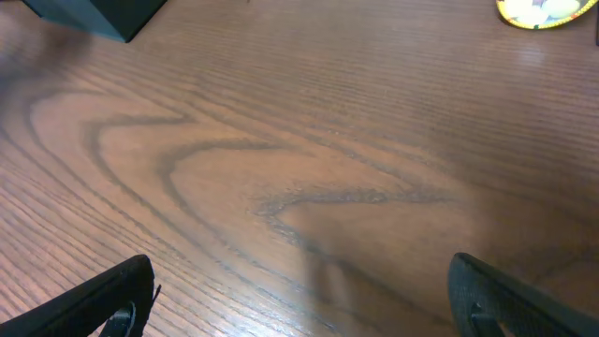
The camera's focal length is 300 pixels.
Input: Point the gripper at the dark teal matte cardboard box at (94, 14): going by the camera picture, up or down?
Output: up
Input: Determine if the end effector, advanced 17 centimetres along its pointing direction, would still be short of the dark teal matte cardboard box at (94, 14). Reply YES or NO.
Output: YES
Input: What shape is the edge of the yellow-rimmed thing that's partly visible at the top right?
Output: The part of its edge that can be seen is curved and rounded.
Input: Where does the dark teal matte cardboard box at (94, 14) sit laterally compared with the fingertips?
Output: left: 20.2 centimetres
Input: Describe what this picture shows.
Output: Two black gripper fingers are spread apart over a brown wood-grain surface, with a dark boxy object partly in view at the top left and a yellow-rimmed item cut off at the top right.
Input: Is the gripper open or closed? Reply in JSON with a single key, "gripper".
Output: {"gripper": "open"}
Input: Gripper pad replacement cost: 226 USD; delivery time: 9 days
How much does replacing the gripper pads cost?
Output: Replacing the gripper pads costs 226 USD.
